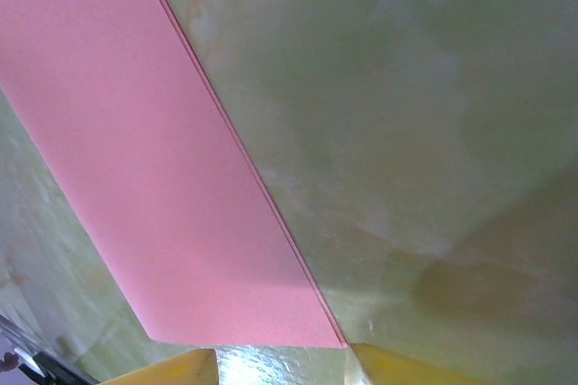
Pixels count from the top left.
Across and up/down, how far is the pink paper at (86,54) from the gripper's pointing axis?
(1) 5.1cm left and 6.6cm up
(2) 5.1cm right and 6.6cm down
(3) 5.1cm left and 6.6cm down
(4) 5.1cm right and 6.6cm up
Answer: 1
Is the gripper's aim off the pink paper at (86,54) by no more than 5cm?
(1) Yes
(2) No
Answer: 2
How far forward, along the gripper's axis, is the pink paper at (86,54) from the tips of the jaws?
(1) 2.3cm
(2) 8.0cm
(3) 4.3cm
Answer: 3
